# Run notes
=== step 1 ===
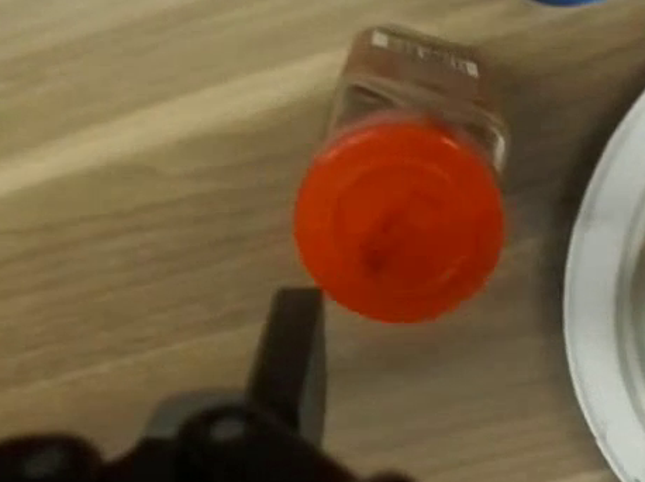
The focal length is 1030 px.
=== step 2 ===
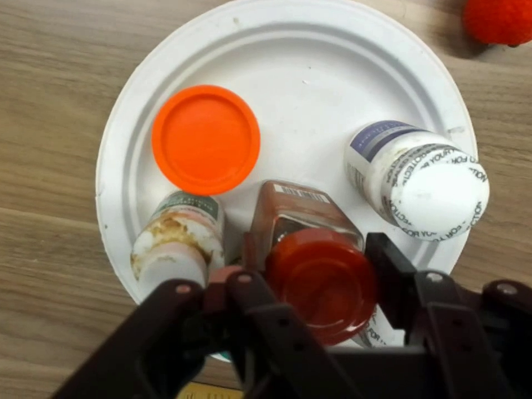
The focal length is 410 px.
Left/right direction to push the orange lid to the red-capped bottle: right.
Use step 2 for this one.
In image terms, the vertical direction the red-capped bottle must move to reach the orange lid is up.
